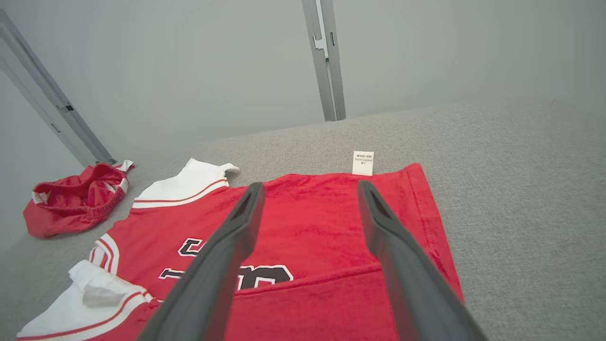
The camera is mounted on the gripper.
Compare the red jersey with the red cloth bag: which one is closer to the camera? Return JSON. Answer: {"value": "red jersey"}
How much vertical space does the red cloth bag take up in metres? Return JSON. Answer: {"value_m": 0.045}
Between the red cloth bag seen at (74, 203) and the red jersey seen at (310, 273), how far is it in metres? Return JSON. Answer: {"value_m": 0.458}
